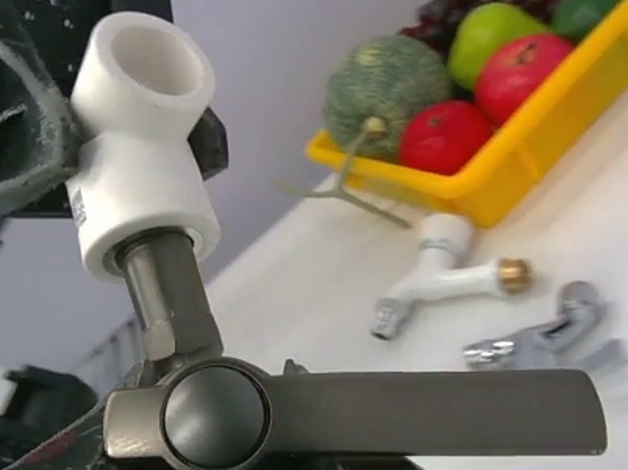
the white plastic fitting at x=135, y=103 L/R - Left
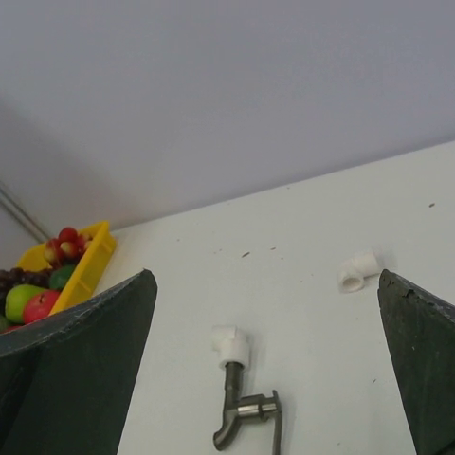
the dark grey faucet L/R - Left
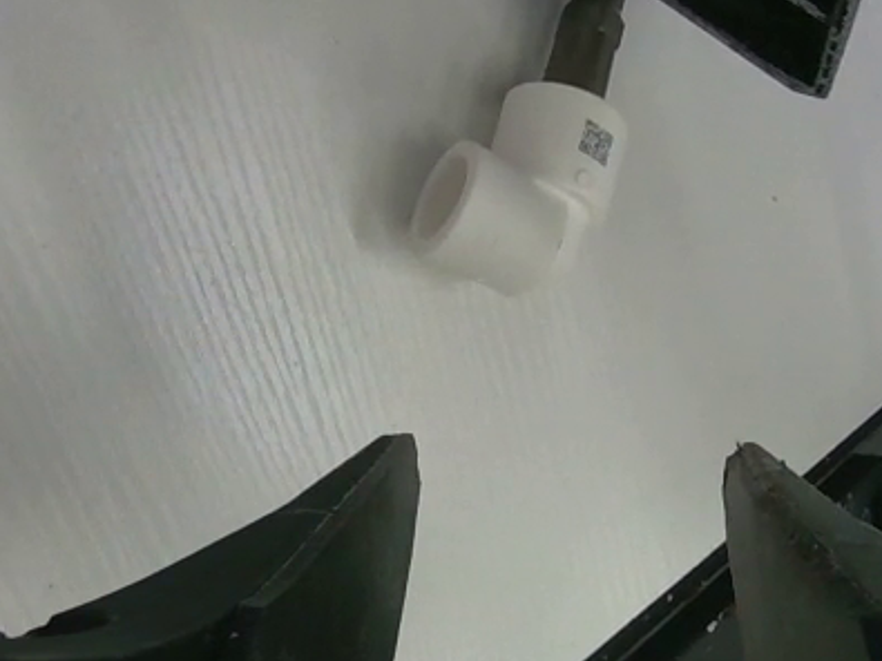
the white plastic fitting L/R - Left
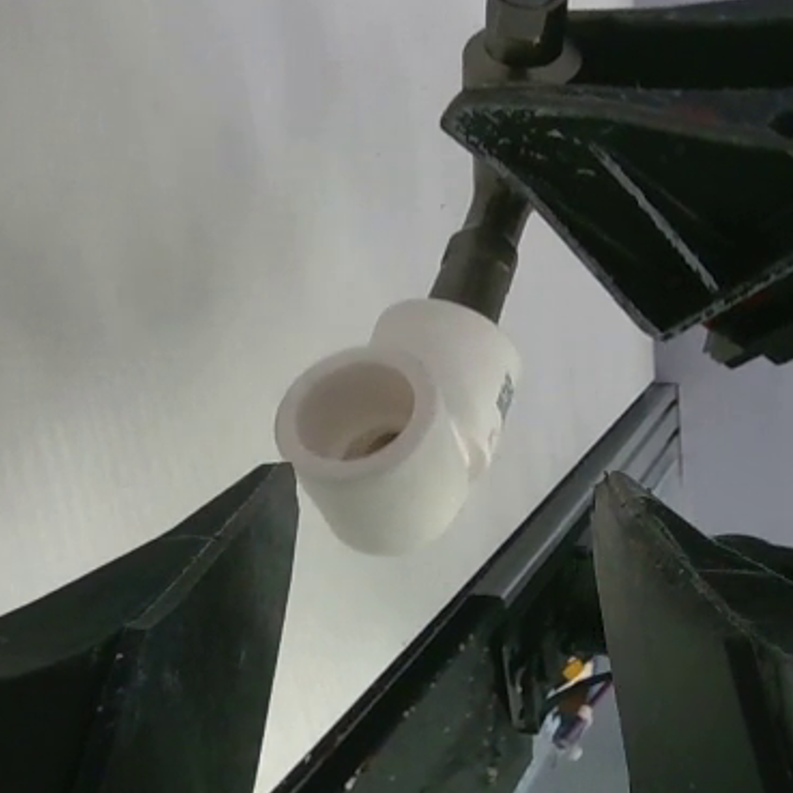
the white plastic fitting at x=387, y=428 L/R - Left
